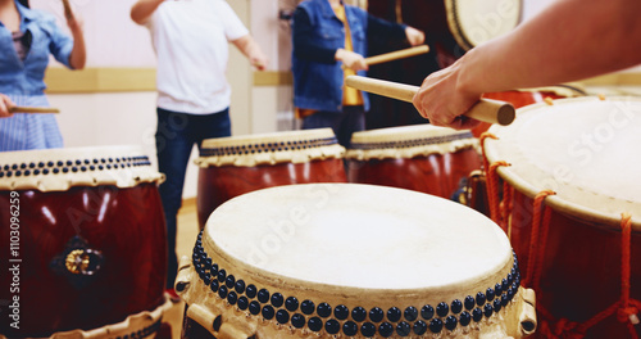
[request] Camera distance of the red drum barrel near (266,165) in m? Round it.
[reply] The red drum barrel near (266,165) appears at a camera distance of 1.8 m.
